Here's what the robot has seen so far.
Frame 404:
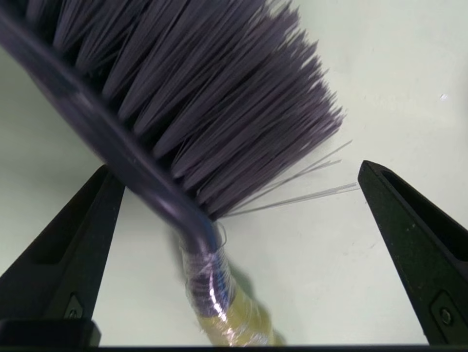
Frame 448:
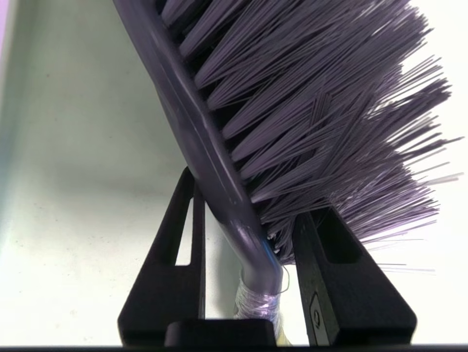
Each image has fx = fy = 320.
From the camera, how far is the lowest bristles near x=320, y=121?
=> 5 inches
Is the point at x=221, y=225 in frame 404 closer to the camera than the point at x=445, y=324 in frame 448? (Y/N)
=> Y
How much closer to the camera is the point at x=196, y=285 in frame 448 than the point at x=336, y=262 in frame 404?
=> 3 inches
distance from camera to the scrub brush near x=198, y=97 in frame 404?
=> 4 inches
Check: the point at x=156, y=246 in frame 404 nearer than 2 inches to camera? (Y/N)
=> N
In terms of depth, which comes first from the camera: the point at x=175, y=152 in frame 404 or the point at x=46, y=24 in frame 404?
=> the point at x=46, y=24 in frame 404
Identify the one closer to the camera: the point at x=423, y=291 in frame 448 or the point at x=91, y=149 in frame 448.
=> the point at x=91, y=149 in frame 448
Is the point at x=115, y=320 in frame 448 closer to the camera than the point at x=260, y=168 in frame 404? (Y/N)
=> N
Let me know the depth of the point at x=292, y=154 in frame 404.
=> 5 inches
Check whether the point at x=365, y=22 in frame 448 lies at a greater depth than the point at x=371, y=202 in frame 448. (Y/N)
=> N
